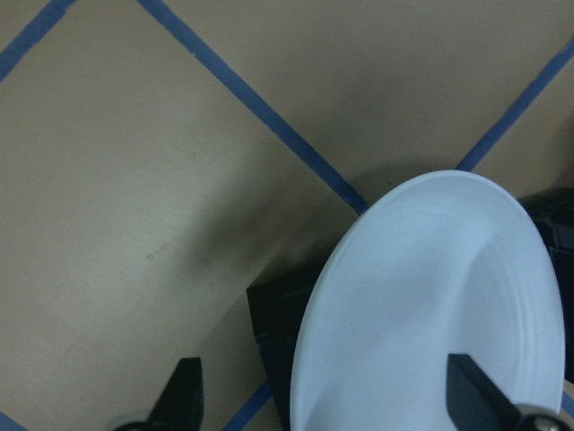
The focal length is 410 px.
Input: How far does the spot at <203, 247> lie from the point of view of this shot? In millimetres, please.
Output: ~247 millimetres
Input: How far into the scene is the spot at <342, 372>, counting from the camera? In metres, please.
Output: ~0.233 metres
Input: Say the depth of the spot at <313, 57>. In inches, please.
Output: ~9.7 inches
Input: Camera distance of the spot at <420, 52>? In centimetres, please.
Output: ~25.6 centimetres
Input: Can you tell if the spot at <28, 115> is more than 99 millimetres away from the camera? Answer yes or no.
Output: yes
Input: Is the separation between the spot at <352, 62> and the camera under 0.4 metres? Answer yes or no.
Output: yes
